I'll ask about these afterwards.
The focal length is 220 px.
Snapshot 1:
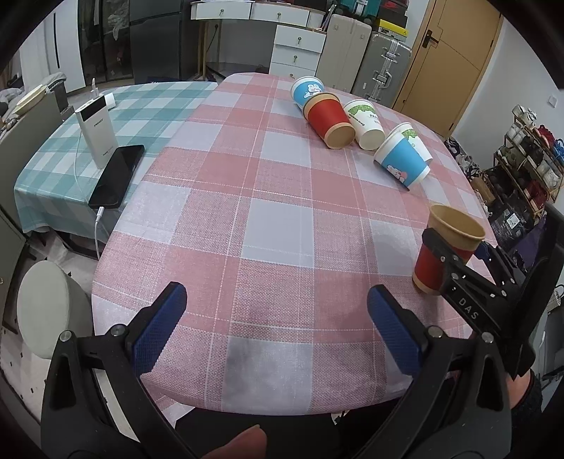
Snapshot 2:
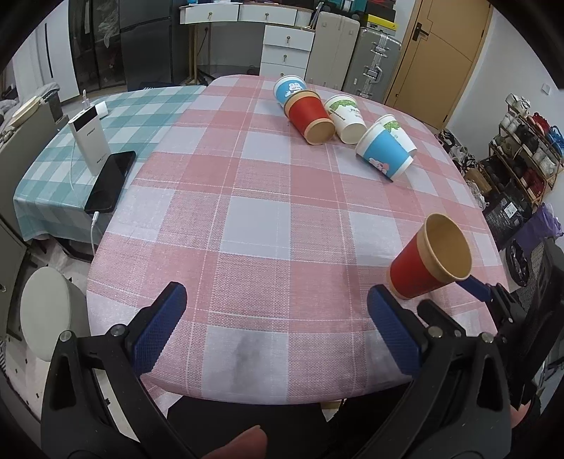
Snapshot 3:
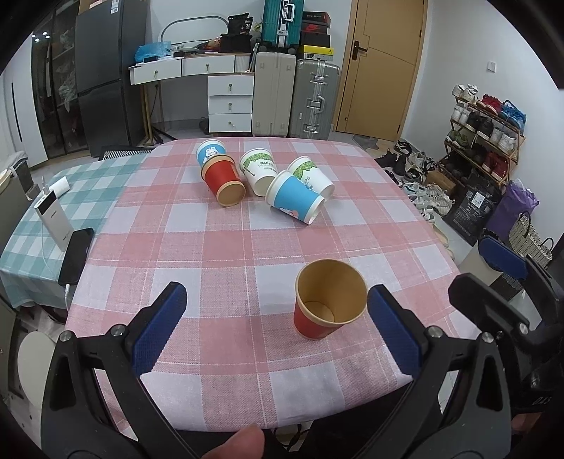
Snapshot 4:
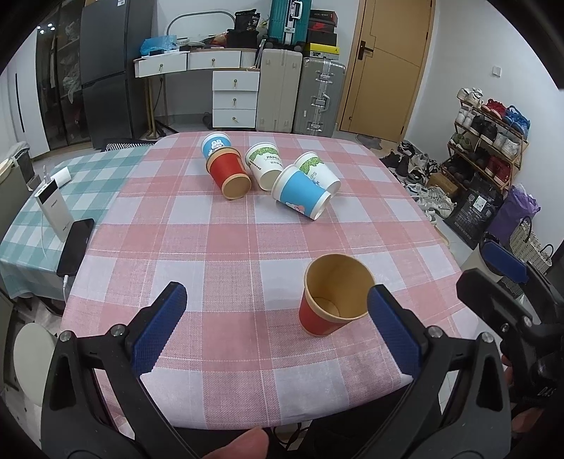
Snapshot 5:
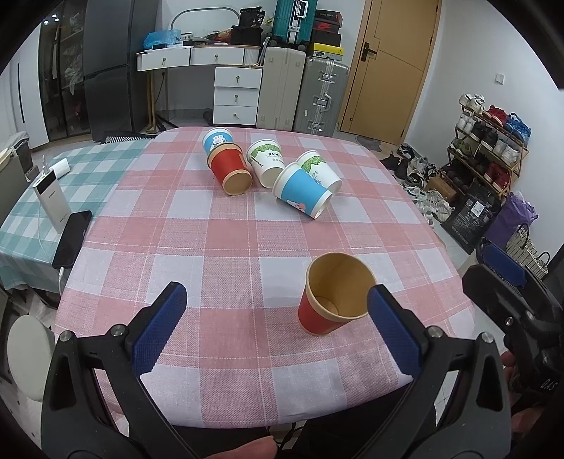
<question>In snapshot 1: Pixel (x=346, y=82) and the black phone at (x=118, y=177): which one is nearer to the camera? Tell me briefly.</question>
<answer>Should be the black phone at (x=118, y=177).</answer>
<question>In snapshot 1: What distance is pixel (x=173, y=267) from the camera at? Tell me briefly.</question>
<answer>Estimated at 7.3 inches.</answer>
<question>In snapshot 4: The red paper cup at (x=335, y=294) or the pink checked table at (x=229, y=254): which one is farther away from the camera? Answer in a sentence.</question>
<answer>The pink checked table, it's more distant.</answer>
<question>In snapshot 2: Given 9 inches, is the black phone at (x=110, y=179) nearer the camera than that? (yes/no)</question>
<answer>No.</answer>
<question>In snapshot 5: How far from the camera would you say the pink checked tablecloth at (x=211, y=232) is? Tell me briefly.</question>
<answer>Maybe 12.6 inches.</answer>
